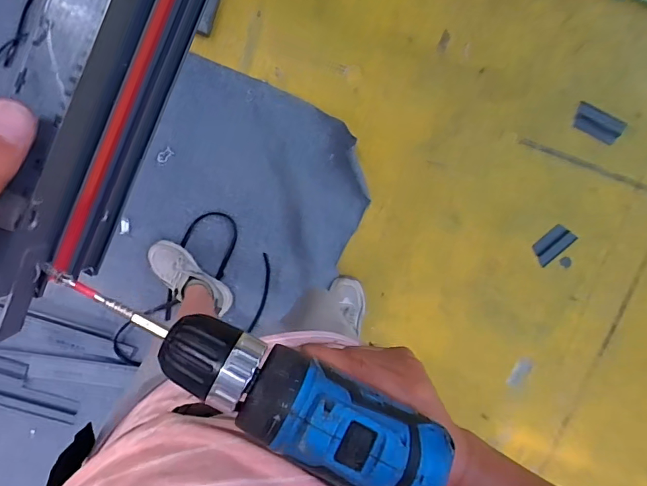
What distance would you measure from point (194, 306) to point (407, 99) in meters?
0.804

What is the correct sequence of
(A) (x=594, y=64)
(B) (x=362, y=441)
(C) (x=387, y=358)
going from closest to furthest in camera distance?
(B) (x=362, y=441) < (C) (x=387, y=358) < (A) (x=594, y=64)

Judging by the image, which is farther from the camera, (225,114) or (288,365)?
(225,114)

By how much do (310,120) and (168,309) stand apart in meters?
0.675

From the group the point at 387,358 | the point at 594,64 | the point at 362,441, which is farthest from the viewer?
the point at 594,64

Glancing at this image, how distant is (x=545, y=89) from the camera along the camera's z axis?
3.917 ft

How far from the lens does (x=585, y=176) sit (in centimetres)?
119.6

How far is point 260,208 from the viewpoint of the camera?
1.263 metres

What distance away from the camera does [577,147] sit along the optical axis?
1.199 metres

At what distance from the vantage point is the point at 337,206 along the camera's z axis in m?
1.239

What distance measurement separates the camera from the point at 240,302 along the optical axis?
129.6 centimetres

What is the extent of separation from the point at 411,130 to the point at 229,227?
0.578 m

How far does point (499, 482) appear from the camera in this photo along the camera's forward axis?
29.6 centimetres

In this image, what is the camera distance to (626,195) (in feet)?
3.902

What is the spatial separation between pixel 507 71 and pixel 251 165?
0.737m

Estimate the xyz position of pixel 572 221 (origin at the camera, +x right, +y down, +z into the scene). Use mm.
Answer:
(681, -59, 1217)

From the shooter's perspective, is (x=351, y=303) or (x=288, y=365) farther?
(x=351, y=303)

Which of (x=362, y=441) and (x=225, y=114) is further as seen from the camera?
(x=225, y=114)

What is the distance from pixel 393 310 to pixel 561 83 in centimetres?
77.5

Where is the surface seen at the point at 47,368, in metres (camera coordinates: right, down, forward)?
(-0.805, 0.366, 1.299)

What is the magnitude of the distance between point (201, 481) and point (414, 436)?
13.5cm

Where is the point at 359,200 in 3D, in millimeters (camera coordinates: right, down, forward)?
(100, -116, 1231)

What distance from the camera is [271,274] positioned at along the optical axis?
4.214ft
